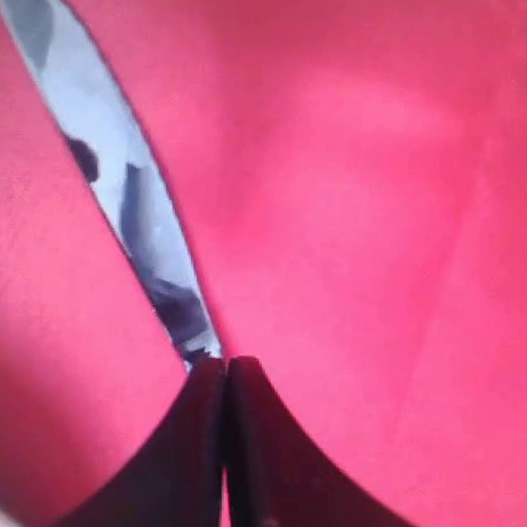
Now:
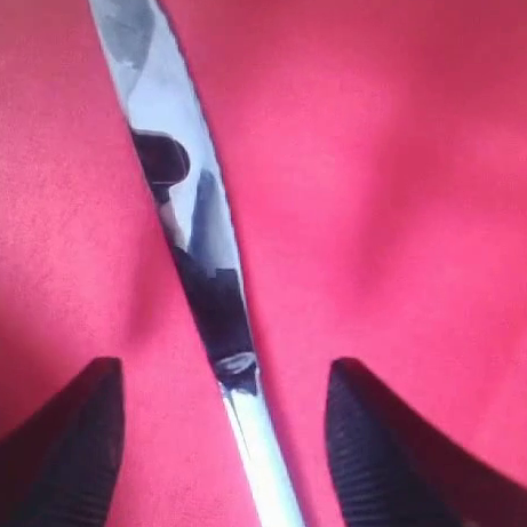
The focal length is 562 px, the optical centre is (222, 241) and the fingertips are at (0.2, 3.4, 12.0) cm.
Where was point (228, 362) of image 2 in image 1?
[191, 343]
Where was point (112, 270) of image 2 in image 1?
[68, 274]
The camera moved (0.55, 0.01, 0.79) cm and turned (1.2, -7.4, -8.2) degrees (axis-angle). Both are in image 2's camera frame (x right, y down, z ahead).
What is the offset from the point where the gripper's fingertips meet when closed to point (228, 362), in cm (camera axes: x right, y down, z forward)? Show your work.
In image 1: (191, 343)
Lens distortion: small
Corrected for the turn = (191, 343) rotated by (-1.2, 7.4, 8.2) degrees = (248, 355)
Parallax in x = 248 - 228 = 20 px
Pixels from centre = 248 - 222 = 26 px
Depth = (focal length · move right - pixels from centre · move ahead) / parallax = (562 · 0.55 - 26 · 0.79) / 20 = (309.1 - 20.54) / 20 = 288.56 / 20 = 14.4 cm
Right of the camera = (x - centre x) · depth / focal length = (228 - 222) · 14.4 / 562 = 0.2 cm
Down from the camera = (y - centre y) · depth / focal length = (362 - 241) · 14.4 / 562 = 3.1 cm
From the fingertips = (right, down, depth) - fingertips = (0.2, 3.1, 14.4) - (0.2, 3.4, 12.0) = (0.0, -0.3, 2.4) cm
Between the fingers? no
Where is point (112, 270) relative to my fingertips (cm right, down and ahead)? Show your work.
In image 1: (68, 274)
Lens distortion: small
Corrected for the turn = (68, 274) rotated by (-1.2, 7.4, 8.2) degrees = (140, 268)
Parallax in x = 140 - 112 = 28 px
Pixels from centre = 140 - 222 = -82 px
Depth = (focal length · move right - pixels from centre · move ahead) / parallax = (562 · 0.55 - (-82) · 0.79) / 28 = (309.1 - (-64.78)) / 28 = 373.88 / 28 = 13.4 cm
Right of the camera = (x - centre x) · depth / focal length = (112 - 222) · 13.4 / 562 = -2.6 cm
Down from the camera = (y - centre y) · depth / focal length = (270 - 241) · 13.4 / 562 = 0.7 cm
From the fingertips = (right, down, depth) - fingertips = (-2.6, 0.7, 13.4) - (0.2, 3.4, 12.0) = (-2.8, -2.7, 1.4) cm
Between the fingers? no
